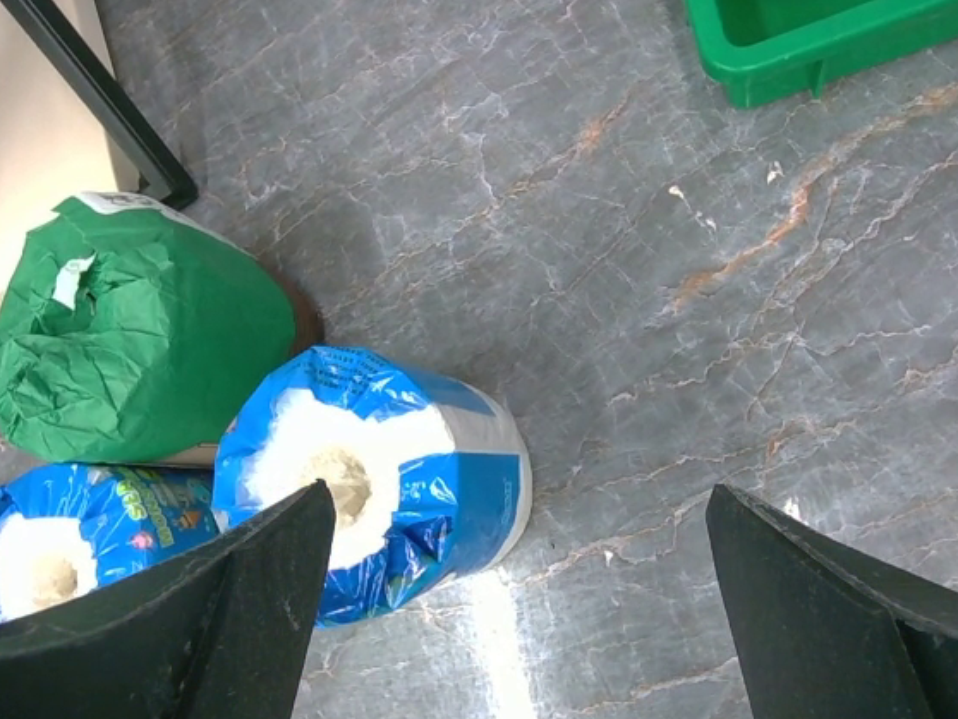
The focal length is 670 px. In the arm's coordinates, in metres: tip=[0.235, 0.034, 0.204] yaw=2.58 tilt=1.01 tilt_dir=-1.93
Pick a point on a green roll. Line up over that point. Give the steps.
Green roll: pixel (139, 328)
Where the gripper would land: (638, 492)
Error right in the image ≈ -0.189 m
Error up in the image ≈ 0.069 m
Image right, in the arm's axes = (cos(yaw), sin(yaw)) = (cos(2.58), sin(2.58)) = (-0.846, 0.533)
Image up, in the arm's axes = (-sin(yaw), cos(yaw)) = (-0.533, -0.846)
Move = error right × image right + error up × image up = -0.189 × (-0.846, 0.533) + 0.069 × (-0.533, -0.846) = (0.123, -0.159) m
New position = tip + move = (0.235, 0.034) + (0.123, -0.159) = (0.358, -0.125) m
Distance to move = √(0.123² + (-0.159)²) = 0.201 m
Lined up before the move (within 0.02 m)? 0.201 ≥ 0.02, so no
